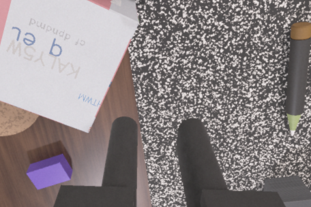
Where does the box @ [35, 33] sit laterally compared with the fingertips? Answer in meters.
I'd say 0.061 m left.
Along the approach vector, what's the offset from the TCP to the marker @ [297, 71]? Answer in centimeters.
11.0 cm or so.
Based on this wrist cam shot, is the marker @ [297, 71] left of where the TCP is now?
no
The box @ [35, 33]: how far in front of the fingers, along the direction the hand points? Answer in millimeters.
Something like 28 mm.
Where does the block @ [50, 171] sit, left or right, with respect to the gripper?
Left, as far as I can tell.
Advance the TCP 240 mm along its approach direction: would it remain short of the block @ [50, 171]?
no
